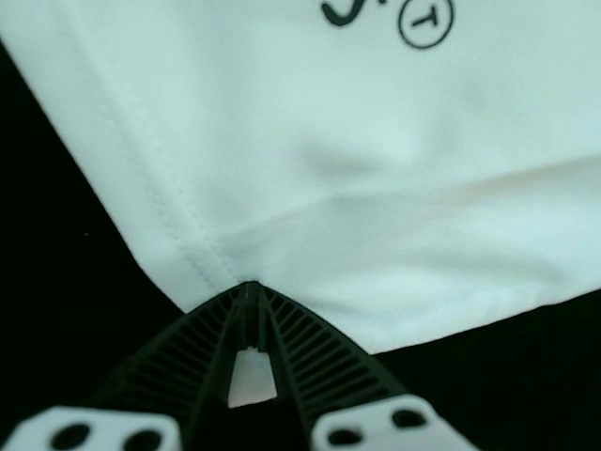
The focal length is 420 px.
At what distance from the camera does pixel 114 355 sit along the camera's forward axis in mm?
145

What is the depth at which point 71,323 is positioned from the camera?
0.466 feet

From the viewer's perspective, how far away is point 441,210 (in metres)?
0.142

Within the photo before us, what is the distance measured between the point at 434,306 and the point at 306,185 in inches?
2.59

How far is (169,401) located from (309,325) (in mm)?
40

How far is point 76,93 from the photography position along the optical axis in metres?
0.122

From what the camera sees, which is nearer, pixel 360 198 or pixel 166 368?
pixel 166 368

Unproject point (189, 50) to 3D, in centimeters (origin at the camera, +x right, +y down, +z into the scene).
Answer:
(-3.2, -4.9, 12.1)

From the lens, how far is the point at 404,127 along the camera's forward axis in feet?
0.436

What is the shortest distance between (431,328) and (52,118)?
0.470ft

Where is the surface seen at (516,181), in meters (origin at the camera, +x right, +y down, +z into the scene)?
(0.072, -0.014, 0.142)

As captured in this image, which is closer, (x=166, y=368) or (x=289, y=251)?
(x=166, y=368)

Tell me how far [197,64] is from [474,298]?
12.3cm

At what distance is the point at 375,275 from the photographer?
0.482 ft

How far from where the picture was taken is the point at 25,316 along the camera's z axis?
142 millimetres

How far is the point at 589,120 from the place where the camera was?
137mm

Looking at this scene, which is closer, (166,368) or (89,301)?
(166,368)
